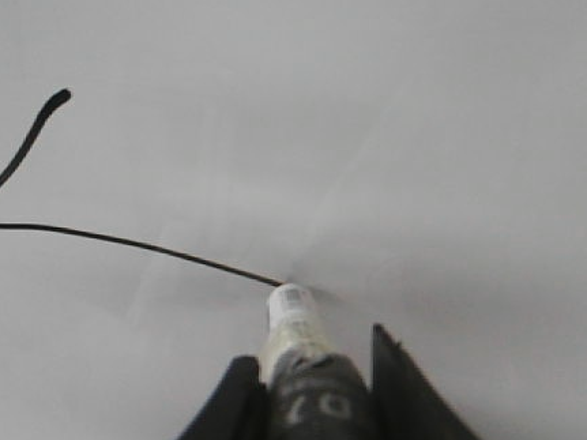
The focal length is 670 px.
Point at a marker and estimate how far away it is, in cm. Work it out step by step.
Location: (312, 421)
Opposite edges: (267, 422), (375, 422)
Size in pixels = 375 - 267 = 108 px
Real size ≈ 1.7 cm
Distance = focal length × real size / size in pixels = 670 × 1.7 / 108 = 10.5 cm
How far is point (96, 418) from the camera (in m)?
0.31
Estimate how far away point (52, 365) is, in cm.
30.3
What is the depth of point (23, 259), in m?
0.29
